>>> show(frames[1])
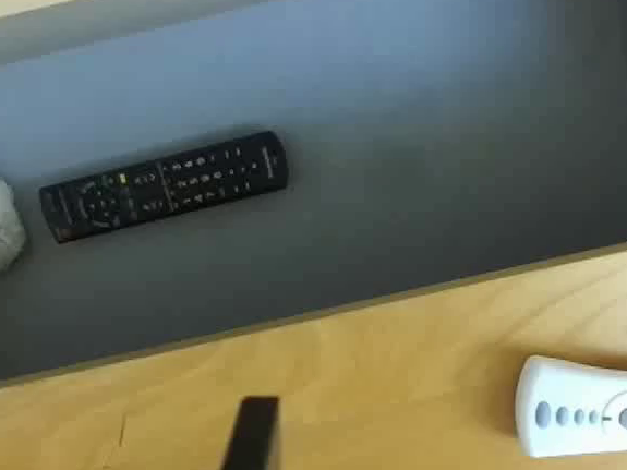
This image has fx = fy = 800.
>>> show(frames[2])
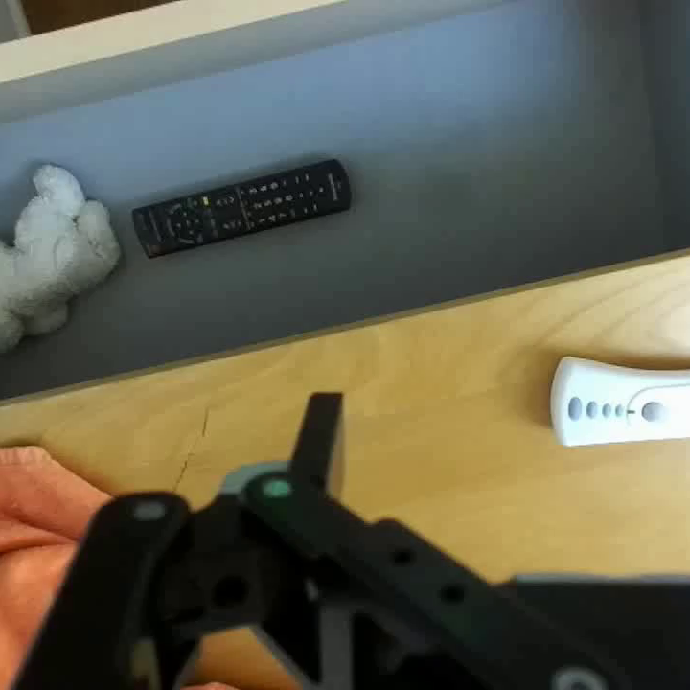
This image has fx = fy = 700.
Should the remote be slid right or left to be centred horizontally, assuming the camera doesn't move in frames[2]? Right
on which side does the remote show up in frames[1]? Left
